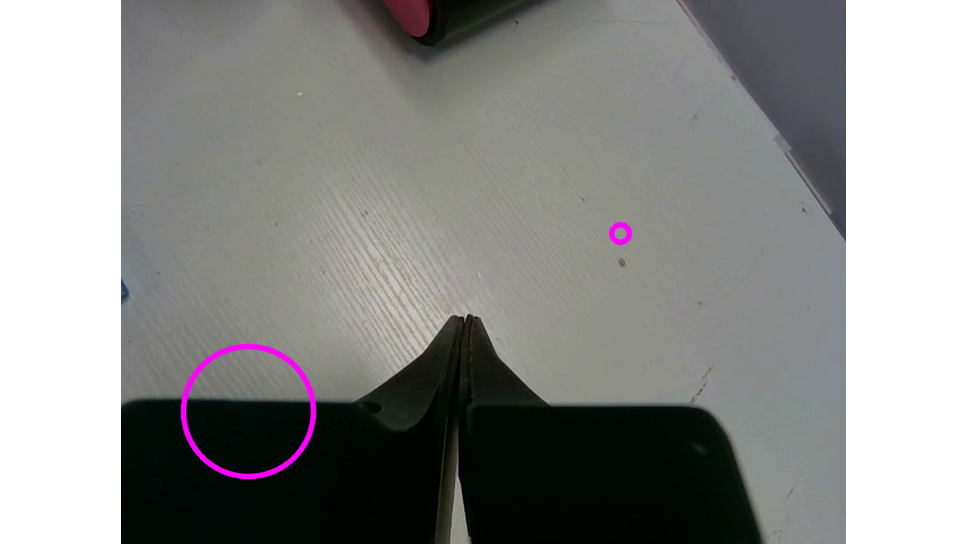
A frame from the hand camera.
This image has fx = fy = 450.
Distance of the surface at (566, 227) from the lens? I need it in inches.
12.8 in.
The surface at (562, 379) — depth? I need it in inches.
11.7 in.
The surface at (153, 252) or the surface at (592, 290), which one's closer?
The surface at (153, 252).
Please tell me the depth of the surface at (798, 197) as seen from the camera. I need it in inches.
15.8 in.
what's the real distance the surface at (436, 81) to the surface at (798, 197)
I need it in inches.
13.4 in.
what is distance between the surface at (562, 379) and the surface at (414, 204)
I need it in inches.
6.0 in.
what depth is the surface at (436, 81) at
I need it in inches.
12.6 in.
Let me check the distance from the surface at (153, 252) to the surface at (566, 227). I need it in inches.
10.2 in.
